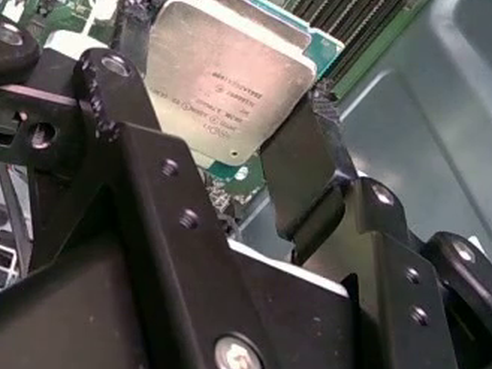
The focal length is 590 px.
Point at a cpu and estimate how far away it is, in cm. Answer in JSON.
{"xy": [231, 66], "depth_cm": 14.4}
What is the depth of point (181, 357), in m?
0.061
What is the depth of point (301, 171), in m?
0.140
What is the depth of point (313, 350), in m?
0.080
